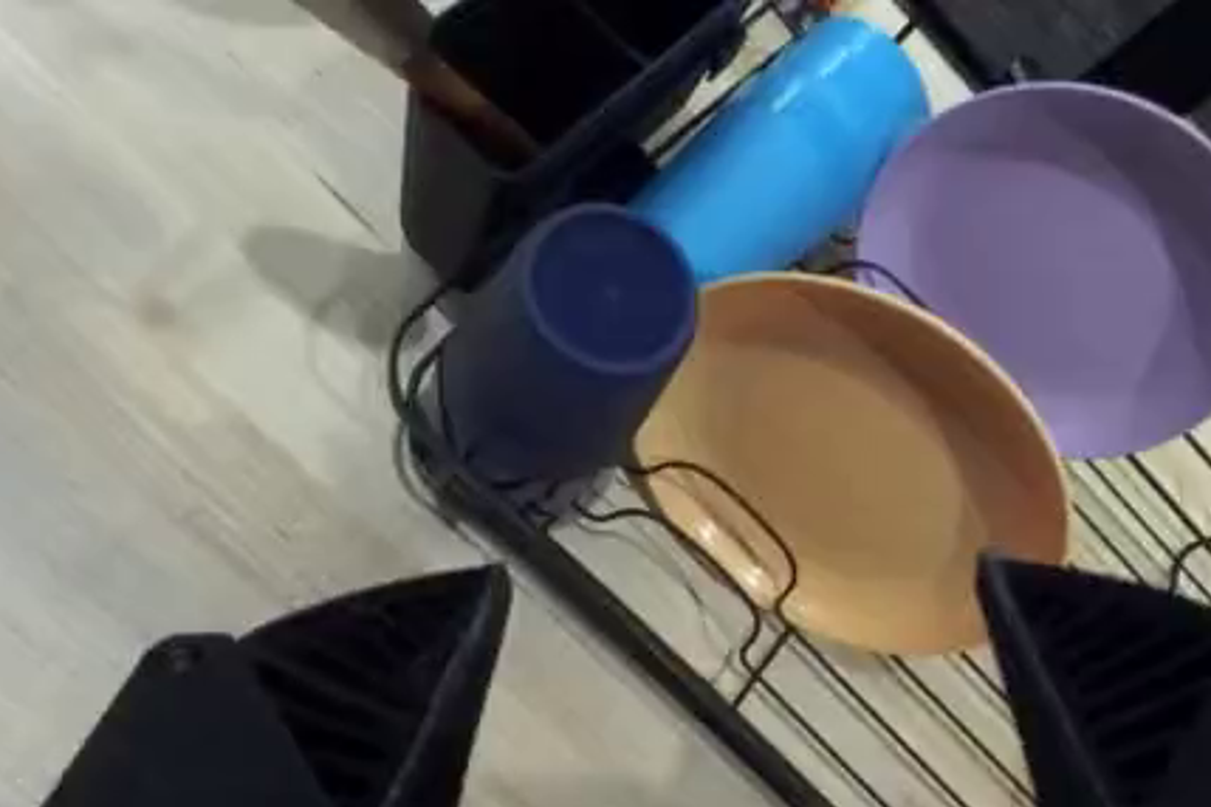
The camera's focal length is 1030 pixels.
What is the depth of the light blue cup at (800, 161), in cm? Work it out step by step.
Actual size ≈ 7.1 cm
Opposite edges: (736, 93), (853, 219)
Size in pixels = √((853 - 736)² + (219 - 93)²) = 172 px
Depth = focal length × actual size / size in pixels = 1030 × 7.1 / 172 = 42.5 cm
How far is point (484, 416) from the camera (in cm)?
32.8
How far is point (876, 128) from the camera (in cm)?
43.4
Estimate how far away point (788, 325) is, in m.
0.363
